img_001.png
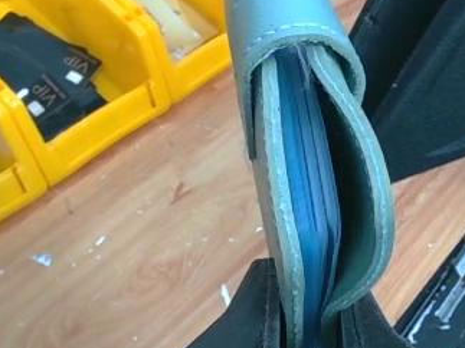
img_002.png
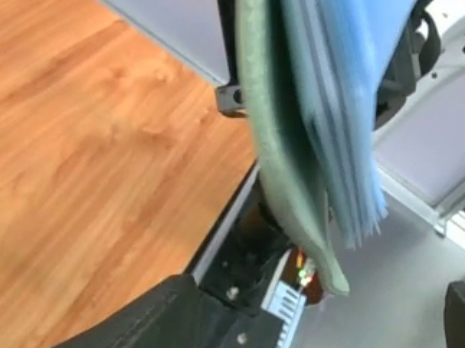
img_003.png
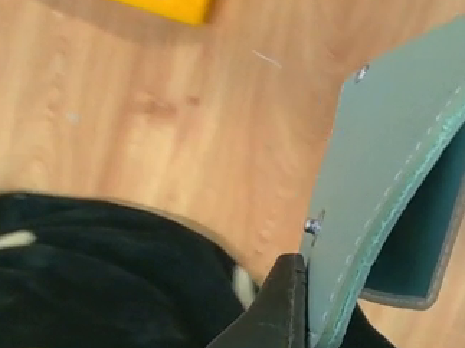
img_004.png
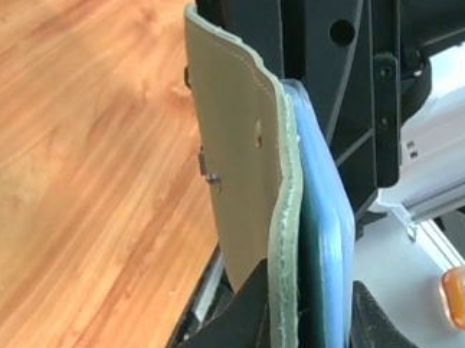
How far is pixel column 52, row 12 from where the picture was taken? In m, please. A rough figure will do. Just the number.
0.62
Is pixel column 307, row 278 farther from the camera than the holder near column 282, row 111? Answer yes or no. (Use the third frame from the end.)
Yes.
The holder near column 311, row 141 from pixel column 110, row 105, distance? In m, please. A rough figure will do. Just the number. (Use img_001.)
0.39
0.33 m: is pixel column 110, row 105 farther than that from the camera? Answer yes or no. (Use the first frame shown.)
Yes.
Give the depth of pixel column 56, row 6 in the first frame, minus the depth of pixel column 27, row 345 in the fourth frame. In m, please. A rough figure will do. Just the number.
0.08
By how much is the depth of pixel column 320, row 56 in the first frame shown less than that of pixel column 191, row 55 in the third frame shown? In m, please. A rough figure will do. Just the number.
0.36
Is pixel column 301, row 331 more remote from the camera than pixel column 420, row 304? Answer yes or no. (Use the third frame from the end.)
No.
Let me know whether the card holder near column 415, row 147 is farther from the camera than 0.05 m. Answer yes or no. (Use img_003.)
Yes.
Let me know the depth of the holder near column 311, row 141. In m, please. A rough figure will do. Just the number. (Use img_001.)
0.11
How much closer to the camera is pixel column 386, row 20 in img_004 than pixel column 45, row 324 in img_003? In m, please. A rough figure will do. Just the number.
0.13
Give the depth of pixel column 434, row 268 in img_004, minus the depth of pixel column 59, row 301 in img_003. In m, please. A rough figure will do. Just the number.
0.59
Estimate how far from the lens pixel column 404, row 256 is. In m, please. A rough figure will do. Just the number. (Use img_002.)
0.86
